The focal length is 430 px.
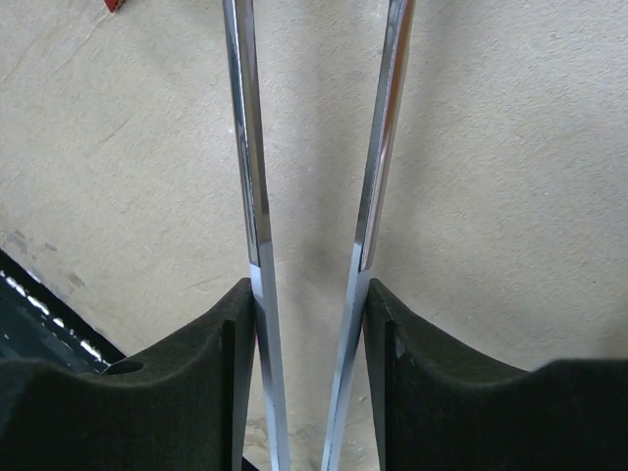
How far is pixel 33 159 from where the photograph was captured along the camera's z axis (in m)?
0.189

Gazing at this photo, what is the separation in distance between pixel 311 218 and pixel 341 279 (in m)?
0.027

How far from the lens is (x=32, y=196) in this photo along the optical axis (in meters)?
0.196

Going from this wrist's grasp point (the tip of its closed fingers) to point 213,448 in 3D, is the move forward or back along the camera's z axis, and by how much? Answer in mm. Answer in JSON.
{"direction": "back", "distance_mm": 69}

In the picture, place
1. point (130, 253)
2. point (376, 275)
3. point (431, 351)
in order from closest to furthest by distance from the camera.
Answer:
point (431, 351)
point (376, 275)
point (130, 253)

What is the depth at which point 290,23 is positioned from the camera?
0.140 meters

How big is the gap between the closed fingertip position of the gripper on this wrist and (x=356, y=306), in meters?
0.019

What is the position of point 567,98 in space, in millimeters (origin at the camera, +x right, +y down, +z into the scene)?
(75, -41, 125)

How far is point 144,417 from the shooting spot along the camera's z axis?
5.2 cm

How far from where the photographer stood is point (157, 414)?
0.177ft

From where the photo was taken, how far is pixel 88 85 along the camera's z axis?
0.556ft

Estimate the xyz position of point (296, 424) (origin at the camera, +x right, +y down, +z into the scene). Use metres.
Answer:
(-0.008, 0.088, 0.196)

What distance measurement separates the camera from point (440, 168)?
142 millimetres

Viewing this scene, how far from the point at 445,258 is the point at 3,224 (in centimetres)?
20.9

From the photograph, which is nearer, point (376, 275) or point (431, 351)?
point (431, 351)

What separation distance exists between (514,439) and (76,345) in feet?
0.753

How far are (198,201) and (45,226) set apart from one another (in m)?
0.086

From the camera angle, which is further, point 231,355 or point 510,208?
point 510,208

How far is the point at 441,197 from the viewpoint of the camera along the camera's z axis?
0.145 metres

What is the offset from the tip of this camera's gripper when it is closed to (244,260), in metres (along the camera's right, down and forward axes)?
(-0.027, -0.008, 0.026)

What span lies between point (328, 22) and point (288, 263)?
0.088 metres

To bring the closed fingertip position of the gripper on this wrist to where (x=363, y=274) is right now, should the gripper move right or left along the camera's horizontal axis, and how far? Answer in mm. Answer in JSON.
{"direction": "right", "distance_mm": 19}

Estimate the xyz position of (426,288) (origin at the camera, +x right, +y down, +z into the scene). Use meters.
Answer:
(0.042, 0.020, 0.157)

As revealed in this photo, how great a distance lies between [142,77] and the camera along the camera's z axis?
0.531ft

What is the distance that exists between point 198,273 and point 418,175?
0.101 m

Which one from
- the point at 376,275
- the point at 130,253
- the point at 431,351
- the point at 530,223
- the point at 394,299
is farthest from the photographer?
the point at 130,253

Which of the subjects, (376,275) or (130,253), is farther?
(130,253)
